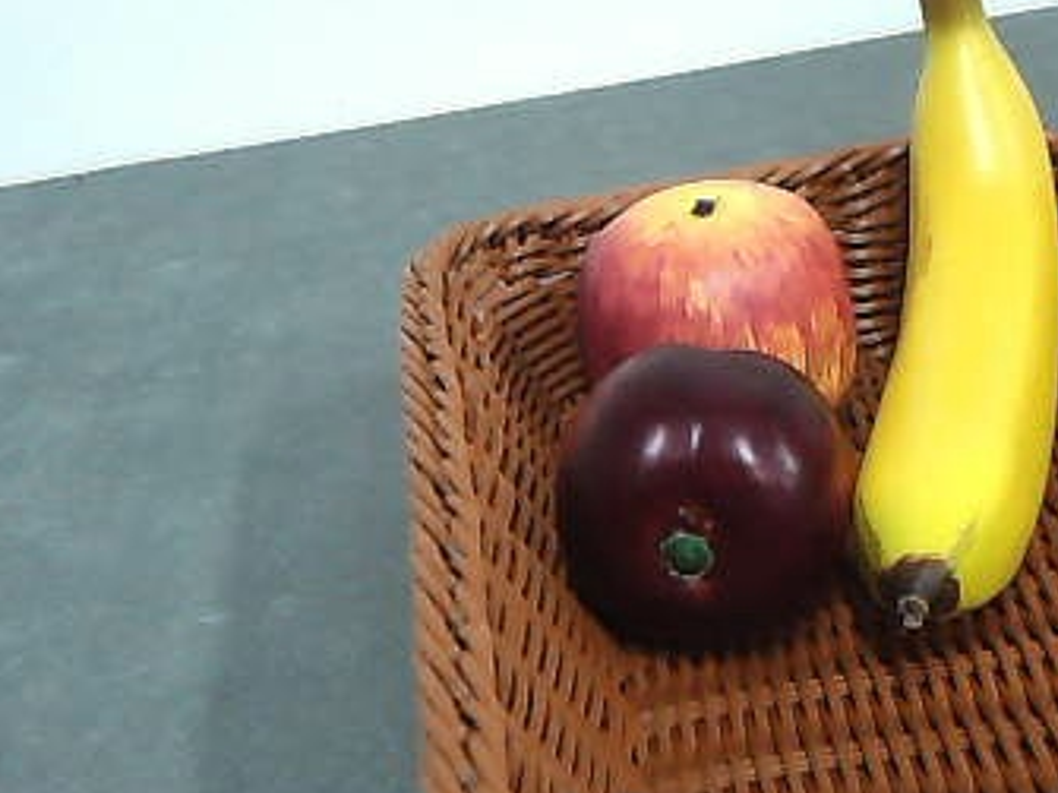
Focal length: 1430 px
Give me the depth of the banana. 11.5 inches.
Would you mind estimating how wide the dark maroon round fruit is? 2.4 inches.
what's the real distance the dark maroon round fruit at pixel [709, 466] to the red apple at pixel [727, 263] 2.8 inches.
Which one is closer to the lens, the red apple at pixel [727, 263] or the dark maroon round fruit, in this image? The dark maroon round fruit.
